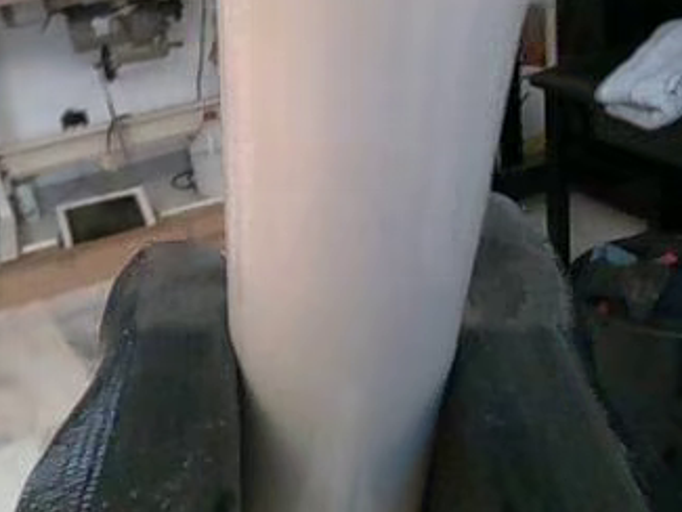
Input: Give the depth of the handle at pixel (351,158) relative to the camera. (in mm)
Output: around 60 mm
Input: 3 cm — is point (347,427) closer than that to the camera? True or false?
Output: false
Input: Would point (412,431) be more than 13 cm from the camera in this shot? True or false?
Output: false
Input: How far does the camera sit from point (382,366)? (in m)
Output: around 0.070 m
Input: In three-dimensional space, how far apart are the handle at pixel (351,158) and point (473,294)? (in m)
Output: around 0.029 m
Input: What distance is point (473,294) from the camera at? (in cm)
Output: around 8.4 cm
